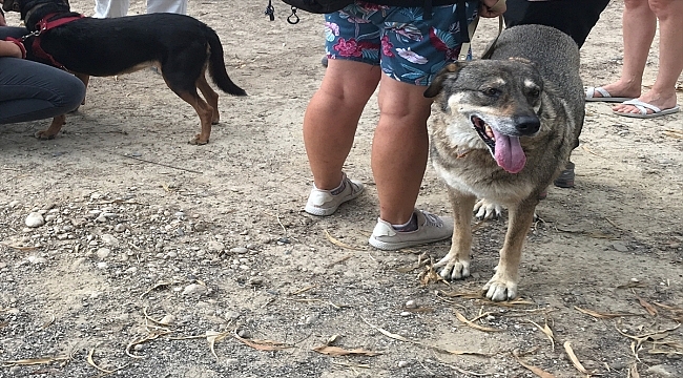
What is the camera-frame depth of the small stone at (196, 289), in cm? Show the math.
Opposite edges: (181, 292), (207, 290)
Physical size parallel to the image plane ≈ 10.4 cm
Size in pixels = √((207 − 181)² + (292 − 290)²) = 26 px
Focal length ≈ 730 px
Depth = focal length × physical size / size in pixels = 730 × 10.4 / 26 = 292.0 cm
